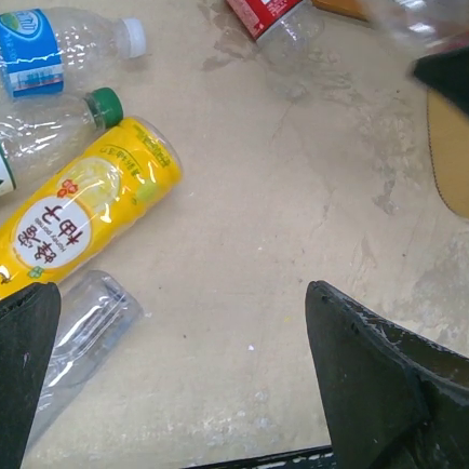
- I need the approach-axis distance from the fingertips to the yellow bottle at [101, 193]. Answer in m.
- 0.151 meters.
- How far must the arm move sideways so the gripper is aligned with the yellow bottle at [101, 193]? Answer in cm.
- 6.6 centimeters to the left or so.
